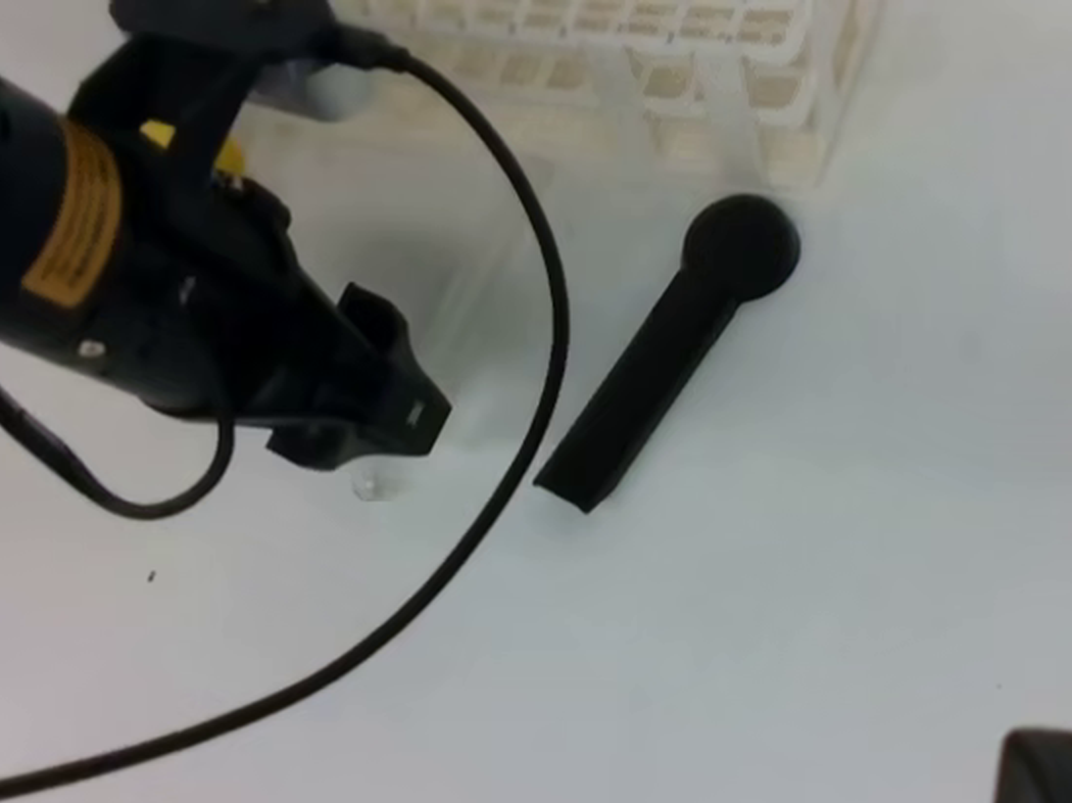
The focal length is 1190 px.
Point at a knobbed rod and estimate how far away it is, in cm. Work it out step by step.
Location: (667, 353)
Endpoints: (544, 486), (776, 205)
Size in the image = sqrt((776 - 544)**2 + (486 - 205)**2) = 364 px
Real size ~ 13.7 cm
Distance = focal length * real size / size in the image = 1190 * 13.7 / 364 = 44.8 cm
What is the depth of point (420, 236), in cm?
48.7
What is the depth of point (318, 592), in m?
0.435
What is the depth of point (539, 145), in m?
0.477
